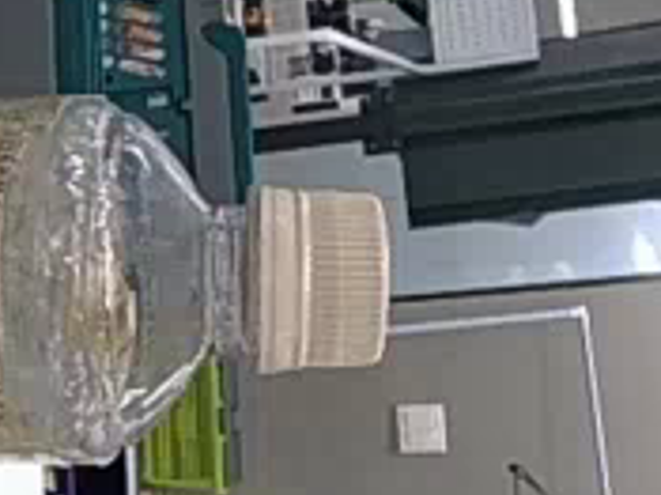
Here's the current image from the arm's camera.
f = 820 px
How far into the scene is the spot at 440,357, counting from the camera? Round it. ~7 ft
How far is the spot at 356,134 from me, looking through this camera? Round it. ~5 ft
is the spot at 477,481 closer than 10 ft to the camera yes
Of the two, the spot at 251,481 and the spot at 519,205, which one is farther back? the spot at 251,481
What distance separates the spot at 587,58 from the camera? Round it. ~5 ft
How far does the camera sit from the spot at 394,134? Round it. ~5 ft
